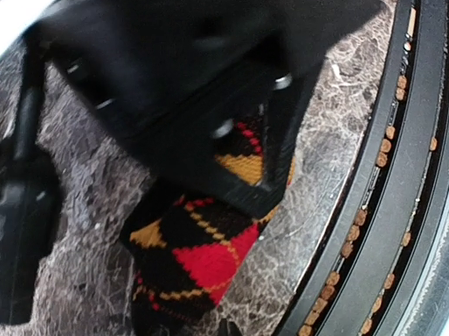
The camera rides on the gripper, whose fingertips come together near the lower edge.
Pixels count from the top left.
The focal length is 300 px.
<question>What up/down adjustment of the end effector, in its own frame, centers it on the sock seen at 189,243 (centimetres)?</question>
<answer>up 2.0</answer>
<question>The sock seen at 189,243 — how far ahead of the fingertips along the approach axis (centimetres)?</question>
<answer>2.5</answer>
